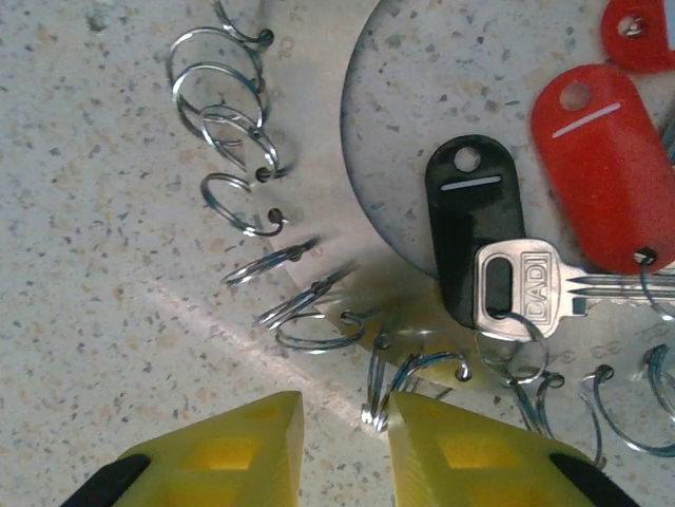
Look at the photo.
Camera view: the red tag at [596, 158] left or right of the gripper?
That's right.
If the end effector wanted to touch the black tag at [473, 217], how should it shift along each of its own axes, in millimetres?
The TCP reaches the black tag at [473, 217] after a tool-frame translation of 32 millimetres to the right, 36 millimetres up and 28 millimetres forward.
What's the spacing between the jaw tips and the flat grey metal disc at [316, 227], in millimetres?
The flat grey metal disc at [316, 227] is 48 millimetres away.
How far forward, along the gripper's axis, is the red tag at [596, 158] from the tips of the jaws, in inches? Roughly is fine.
1 inch forward.
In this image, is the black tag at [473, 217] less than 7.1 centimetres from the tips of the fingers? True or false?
True
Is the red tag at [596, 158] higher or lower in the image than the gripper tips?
The red tag at [596, 158] is higher in the image.
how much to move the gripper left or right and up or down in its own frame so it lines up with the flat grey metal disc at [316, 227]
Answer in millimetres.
The sideways and vertical offset from the gripper's axis to the flat grey metal disc at [316, 227] is 8 millimetres to the left and 29 millimetres up.
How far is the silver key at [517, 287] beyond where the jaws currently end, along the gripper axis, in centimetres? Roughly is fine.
About 2 centimetres along the axis.
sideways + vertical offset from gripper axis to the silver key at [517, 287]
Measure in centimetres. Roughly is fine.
The in-plane displacement from the gripper axis to the silver key at [517, 287] amounts to 4 centimetres to the right and 2 centimetres up.
